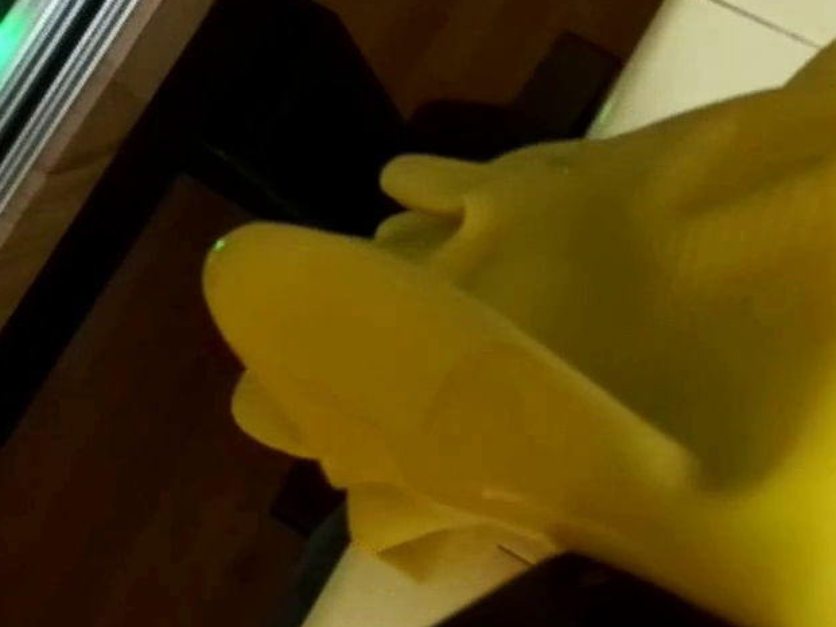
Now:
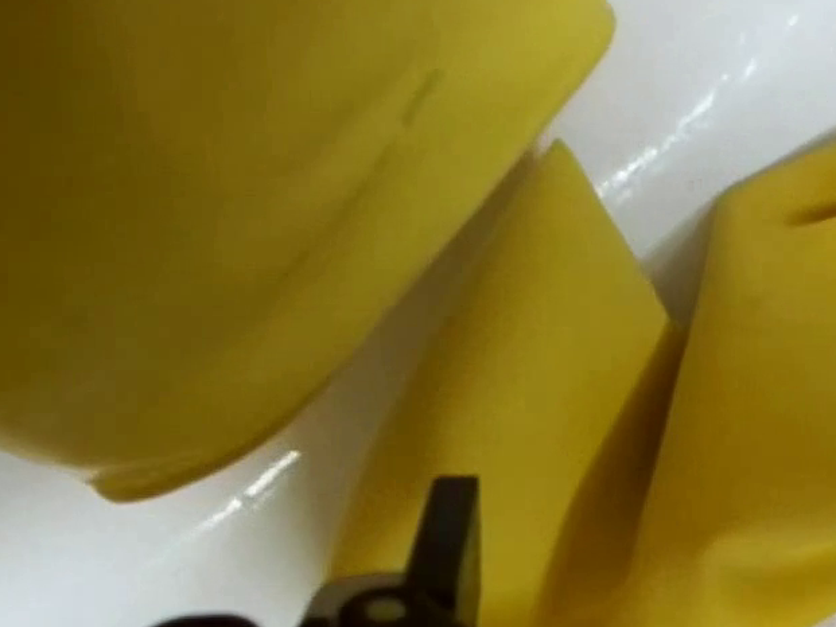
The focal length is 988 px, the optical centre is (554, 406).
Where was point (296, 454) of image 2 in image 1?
out of view
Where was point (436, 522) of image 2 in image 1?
on the gripper
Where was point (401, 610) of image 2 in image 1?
on the gripper
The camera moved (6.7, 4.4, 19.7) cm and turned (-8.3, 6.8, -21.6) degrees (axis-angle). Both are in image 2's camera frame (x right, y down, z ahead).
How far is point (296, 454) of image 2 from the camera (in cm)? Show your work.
Match in image 1: out of view, so can't triangulate
Depth by eye ≈ 23.4 cm
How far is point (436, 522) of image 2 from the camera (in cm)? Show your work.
Match in image 1: it moves with the camera, so can't triangulate
Depth by eye ≈ 13.9 cm
